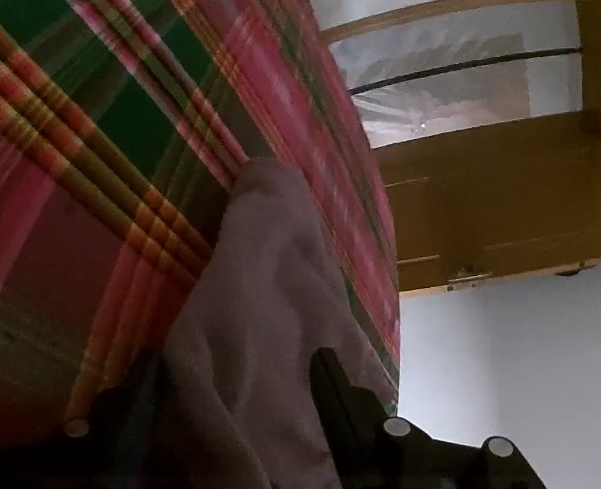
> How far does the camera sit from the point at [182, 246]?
Somewhere near 15.7 cm.
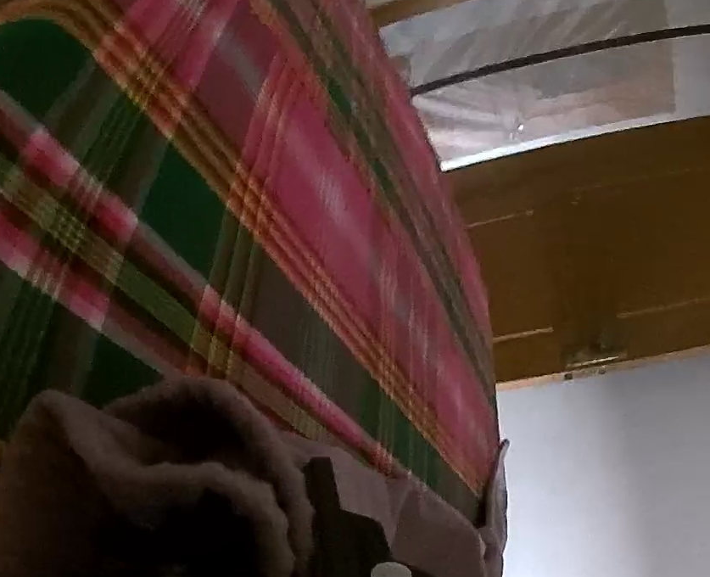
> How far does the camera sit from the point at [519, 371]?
Somewhere near 135.0 cm.
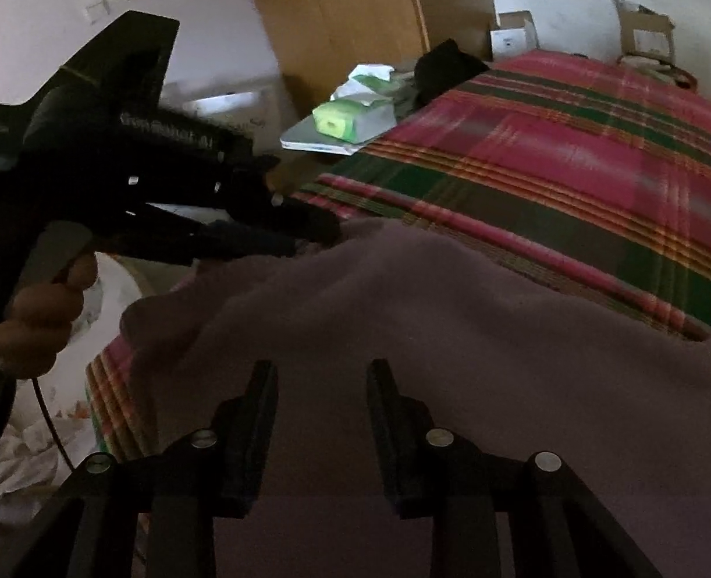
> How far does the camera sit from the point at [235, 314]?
Somewhere near 15.9 cm.
